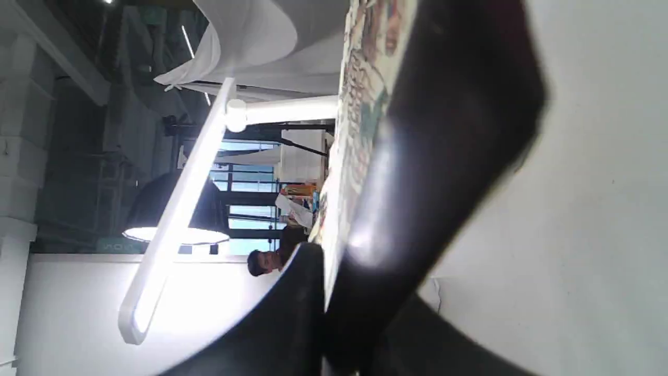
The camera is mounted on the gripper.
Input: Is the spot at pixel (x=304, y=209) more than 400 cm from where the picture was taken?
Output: no
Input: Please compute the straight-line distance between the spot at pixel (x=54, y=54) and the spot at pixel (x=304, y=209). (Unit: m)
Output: Somewhere around 2.154 m.
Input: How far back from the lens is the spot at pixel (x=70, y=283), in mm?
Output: I'd estimate 3083 mm.
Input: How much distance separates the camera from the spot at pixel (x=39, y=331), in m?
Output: Depth: 2.936 m.
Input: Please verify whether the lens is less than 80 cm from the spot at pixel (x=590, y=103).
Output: yes
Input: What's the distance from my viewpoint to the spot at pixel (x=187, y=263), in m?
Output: Its depth is about 3.285 m.
